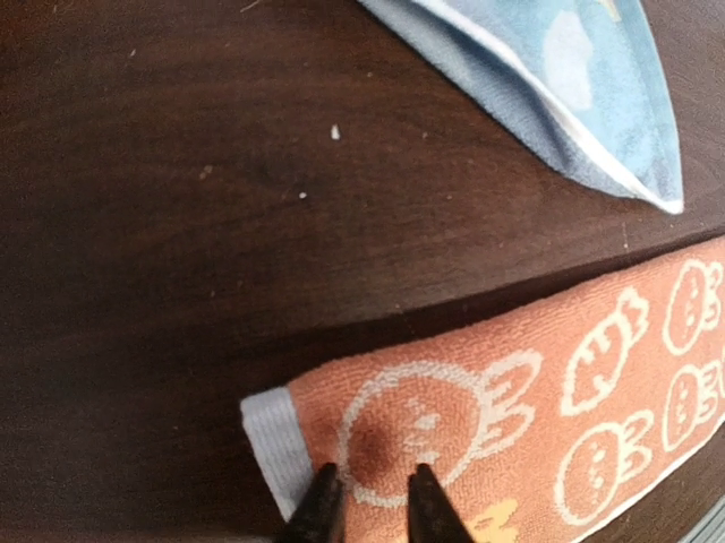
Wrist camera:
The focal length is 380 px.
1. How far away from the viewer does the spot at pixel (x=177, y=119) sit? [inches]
3.7
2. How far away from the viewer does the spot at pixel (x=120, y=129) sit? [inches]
3.5
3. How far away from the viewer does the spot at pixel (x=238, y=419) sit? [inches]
4.0
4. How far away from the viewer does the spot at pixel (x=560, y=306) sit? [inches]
4.8
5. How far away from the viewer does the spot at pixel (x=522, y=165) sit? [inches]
4.9
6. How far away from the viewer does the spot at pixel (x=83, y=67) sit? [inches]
3.3
